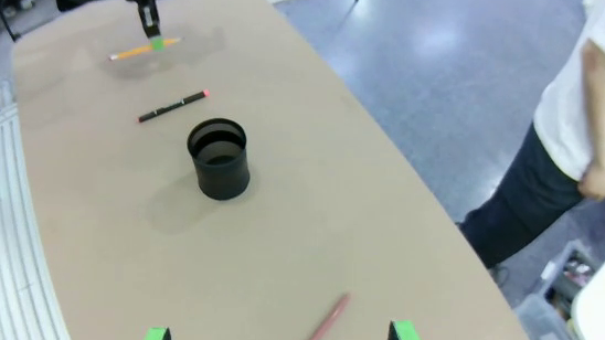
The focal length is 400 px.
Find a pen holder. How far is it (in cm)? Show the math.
Position in the image: (219, 139)
Edge pixels: (214, 119), (221, 199)
Size in pixels = √((221 − 214)² + (199 − 119)²) = 80 px
Physical size ≈ 11.9 cm
Distance from the camera = focal length × physical size ÷ size in pixels = 400 × 11.9 ÷ 80 = 59.5 cm
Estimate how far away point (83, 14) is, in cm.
82.1
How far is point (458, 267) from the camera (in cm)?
56.6
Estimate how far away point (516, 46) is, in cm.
221.1
